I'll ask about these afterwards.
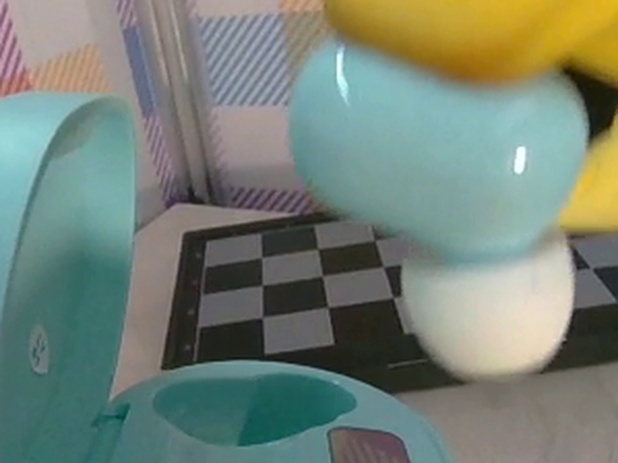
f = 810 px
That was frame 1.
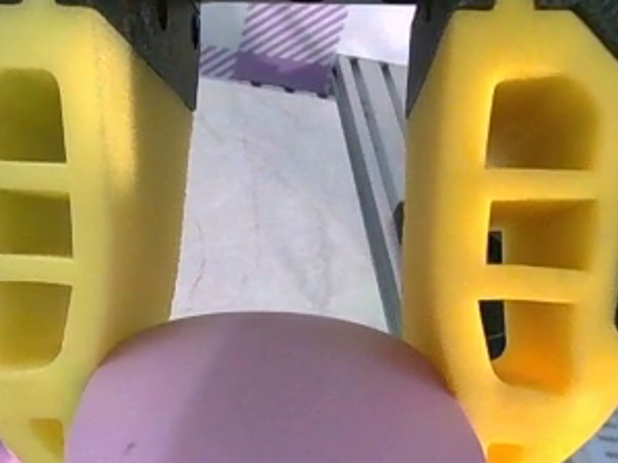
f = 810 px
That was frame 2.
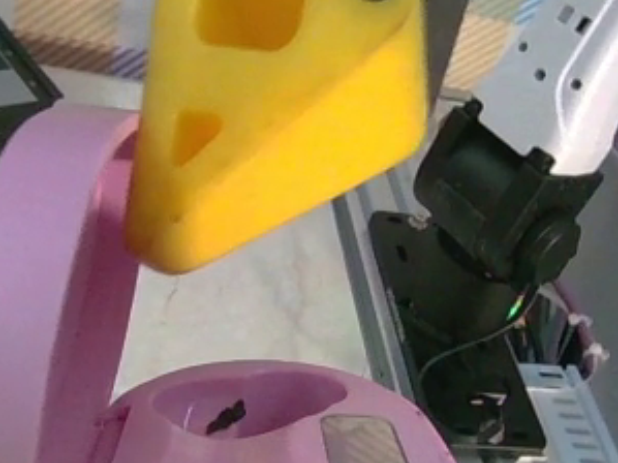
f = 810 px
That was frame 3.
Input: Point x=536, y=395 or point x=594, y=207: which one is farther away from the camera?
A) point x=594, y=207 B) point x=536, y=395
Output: A
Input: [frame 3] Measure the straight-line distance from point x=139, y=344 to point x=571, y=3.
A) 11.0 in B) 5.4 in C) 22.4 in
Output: A
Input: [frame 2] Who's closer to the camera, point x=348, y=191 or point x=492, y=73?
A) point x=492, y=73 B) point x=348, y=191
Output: A
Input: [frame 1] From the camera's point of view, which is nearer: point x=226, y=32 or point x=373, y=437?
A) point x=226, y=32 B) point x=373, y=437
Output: B
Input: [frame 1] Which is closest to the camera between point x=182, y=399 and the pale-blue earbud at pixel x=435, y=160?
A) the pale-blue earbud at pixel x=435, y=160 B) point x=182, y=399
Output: A
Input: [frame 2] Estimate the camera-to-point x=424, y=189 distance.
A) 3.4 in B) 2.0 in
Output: A
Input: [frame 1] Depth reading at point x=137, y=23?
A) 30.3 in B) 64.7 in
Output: A
